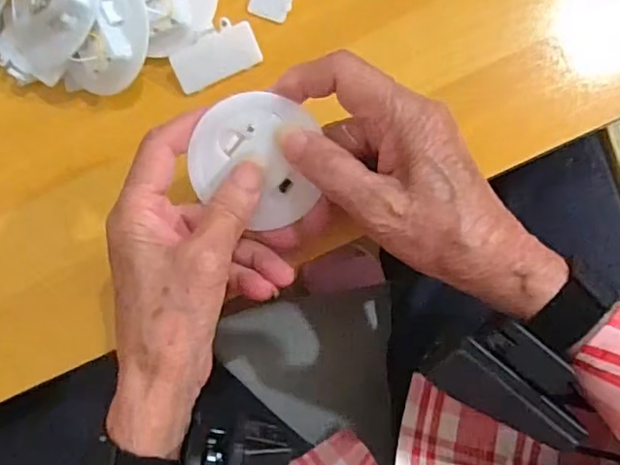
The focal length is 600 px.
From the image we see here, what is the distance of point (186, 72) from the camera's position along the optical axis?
339 millimetres

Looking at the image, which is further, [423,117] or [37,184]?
[37,184]

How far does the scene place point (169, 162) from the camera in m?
0.28

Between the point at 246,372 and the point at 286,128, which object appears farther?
the point at 246,372

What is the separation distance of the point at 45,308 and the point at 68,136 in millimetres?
100

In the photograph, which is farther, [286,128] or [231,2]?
[231,2]

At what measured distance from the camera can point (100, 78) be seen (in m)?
0.33

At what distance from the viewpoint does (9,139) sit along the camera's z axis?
1.156 feet

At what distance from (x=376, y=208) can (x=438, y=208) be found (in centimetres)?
2.6

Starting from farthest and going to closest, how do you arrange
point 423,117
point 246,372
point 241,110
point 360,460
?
point 246,372 > point 360,460 > point 241,110 > point 423,117

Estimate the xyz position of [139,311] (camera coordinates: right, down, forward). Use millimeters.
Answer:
(-73, 34, 254)

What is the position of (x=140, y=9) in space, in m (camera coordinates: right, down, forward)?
(-0.088, -0.116, 0.319)

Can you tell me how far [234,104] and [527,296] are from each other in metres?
0.16

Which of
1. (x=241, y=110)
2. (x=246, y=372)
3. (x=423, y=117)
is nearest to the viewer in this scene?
(x=423, y=117)

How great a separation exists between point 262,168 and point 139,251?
0.238ft

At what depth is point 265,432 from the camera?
261mm

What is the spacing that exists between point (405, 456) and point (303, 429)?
13.5cm

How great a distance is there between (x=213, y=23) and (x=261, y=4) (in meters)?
0.03

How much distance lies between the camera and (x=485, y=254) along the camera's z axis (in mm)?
261

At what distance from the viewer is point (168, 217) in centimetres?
28.8

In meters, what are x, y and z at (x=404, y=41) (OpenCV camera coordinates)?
(0.050, -0.101, 0.331)

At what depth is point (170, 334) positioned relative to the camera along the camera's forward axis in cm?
25.3

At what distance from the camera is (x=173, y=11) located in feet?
1.09
